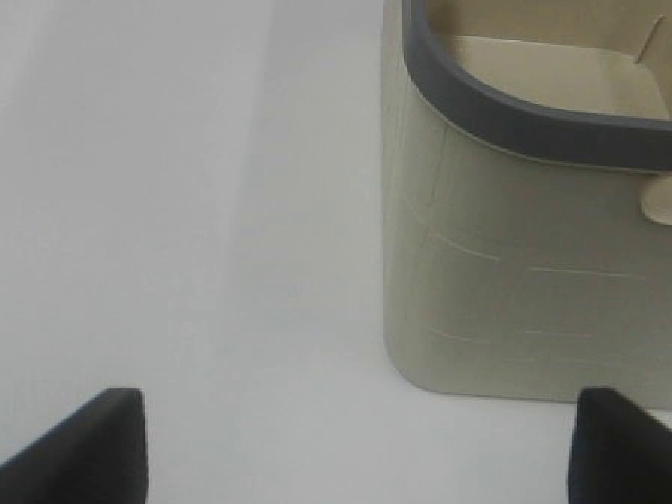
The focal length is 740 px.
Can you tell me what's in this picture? Part of an open container stands on a plain pale surface, with two dark gripper tips showing at the bottom corners.
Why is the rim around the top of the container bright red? It isn't red; it's dark grey.
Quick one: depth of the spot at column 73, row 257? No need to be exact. As far as I can tell, the spot at column 73, row 257 is 44 cm from the camera.
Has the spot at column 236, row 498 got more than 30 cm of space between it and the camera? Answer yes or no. yes
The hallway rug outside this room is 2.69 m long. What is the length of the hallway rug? 2.69 m
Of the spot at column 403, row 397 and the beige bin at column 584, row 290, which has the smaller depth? Looking at the spot at column 403, row 397 and the beige bin at column 584, row 290, what sits nearer the lens is the beige bin at column 584, row 290.
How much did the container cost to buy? I can't tell its price from the photo.
